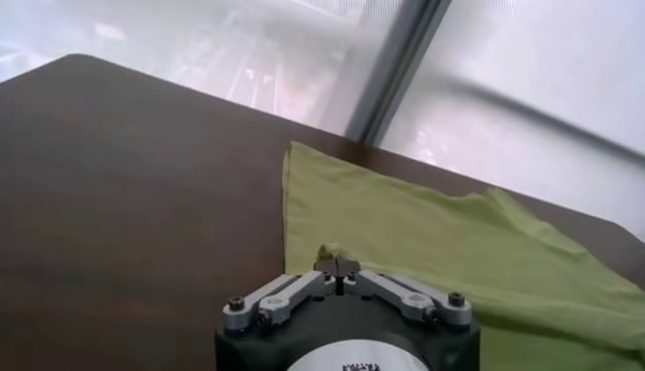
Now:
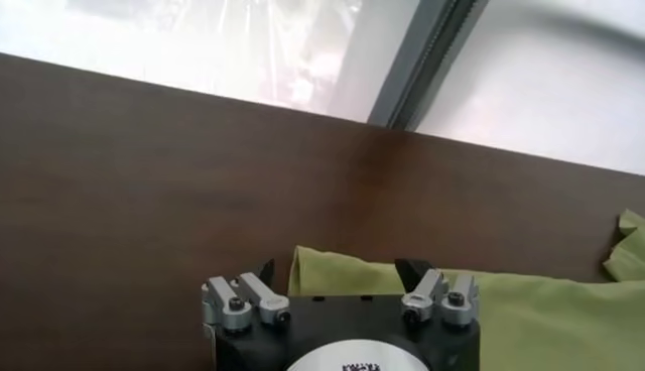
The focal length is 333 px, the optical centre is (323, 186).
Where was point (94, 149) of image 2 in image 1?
[156, 113]
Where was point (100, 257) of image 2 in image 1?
[159, 155]
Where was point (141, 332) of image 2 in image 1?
[179, 185]
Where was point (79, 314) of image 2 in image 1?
[149, 172]
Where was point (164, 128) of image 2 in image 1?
[196, 111]
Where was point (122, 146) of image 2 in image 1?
[171, 114]
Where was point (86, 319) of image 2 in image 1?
[152, 175]
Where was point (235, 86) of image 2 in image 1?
hidden
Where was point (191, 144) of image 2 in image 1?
[211, 121]
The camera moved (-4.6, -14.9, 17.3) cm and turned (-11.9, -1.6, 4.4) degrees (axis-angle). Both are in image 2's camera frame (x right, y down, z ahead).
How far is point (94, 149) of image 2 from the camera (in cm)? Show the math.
Same point in image 1: (156, 113)
Lens distortion: small
Corrected for the turn = (156, 113) rotated by (11.9, 1.6, -4.4) degrees = (149, 51)
Shift in y = 51 − 149 = -98 px
Pixels from centre = 51 − 186 = -135 px
Depth = (focal length × move down − pixels from centre × move ahead) / shift = (333 × (-14.9) − (-135) × 17.3) / (-98) = (-4961.7 − (-2335.5)) / (-98) = -2626.2 / (-98) = 26.8 cm
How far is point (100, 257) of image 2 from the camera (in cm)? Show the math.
Same point in image 1: (159, 155)
Lens distortion: small
Corrected for the turn = (159, 155) rotated by (11.9, 1.6, -4.4) degrees = (160, 97)
Shift in y = 97 − 257 = -160 px
Pixels from centre = 97 − 186 = -89 px
Depth = (focal length × move down − pixels from centre × move ahead) / shift = (333 × (-14.9) − (-89) × 17.3) / (-160) = (-4961.7 − (-1539.7)) / (-160) = -3422 / (-160) = 21.4 cm
